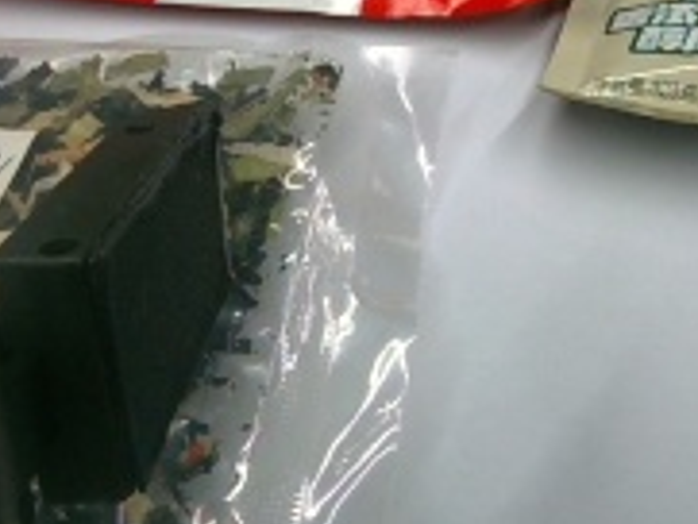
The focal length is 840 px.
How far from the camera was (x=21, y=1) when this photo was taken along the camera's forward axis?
24.8cm

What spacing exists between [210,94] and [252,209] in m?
0.039

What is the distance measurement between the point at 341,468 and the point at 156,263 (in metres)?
0.077

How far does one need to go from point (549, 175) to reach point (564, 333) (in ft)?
0.139

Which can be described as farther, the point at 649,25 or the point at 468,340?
the point at 649,25

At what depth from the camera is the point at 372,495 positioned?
0.155m

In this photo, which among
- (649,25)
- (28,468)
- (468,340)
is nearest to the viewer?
(28,468)

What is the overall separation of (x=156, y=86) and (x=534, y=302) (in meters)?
0.102

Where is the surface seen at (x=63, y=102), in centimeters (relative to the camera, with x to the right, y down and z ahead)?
(-6.5, -3.7, 19.7)

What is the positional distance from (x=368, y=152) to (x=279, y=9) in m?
0.062

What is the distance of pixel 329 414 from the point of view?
6.25 inches

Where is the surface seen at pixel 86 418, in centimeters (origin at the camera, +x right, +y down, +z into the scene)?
(-2.4, 1.4, 8.1)

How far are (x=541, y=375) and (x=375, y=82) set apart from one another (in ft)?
0.285

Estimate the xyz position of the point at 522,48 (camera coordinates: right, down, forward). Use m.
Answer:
(0.047, -0.058, 0.219)

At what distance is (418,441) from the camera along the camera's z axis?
0.163m

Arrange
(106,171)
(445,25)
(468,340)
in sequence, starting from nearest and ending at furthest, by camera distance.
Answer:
(106,171) < (468,340) < (445,25)

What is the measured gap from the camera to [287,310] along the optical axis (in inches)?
6.56

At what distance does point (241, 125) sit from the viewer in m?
0.191

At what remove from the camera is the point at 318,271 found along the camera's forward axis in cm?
17.3

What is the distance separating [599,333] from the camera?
0.171 metres

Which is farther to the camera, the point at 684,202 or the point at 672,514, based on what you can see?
the point at 684,202

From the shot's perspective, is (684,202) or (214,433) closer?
(214,433)

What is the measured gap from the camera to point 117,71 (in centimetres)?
20.6
